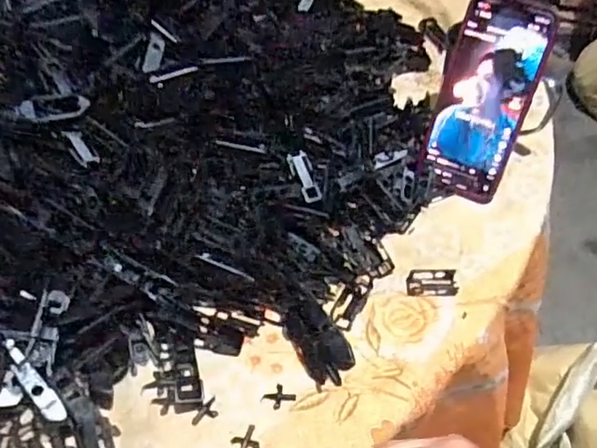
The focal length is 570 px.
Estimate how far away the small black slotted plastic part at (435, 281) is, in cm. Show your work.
Edges: (405, 282), (456, 282)
Physical size ≈ 4.1 cm
Size in pixels = 456 − 405 = 51 px
Depth = focal length × physical size ÷ size in pixels = 570 × 4.1 ÷ 51 = 45.8 cm
